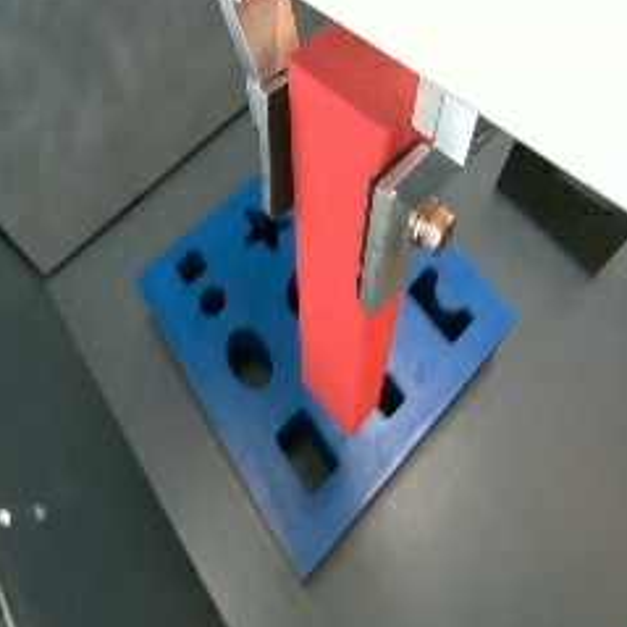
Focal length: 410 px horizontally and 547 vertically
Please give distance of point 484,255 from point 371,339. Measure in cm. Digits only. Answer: 28
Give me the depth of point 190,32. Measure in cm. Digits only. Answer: 44
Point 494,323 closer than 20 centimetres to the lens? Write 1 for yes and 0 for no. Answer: 0
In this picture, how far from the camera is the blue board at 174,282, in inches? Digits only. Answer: 14
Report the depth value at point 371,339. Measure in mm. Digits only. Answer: 180
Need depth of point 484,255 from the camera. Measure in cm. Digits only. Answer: 42
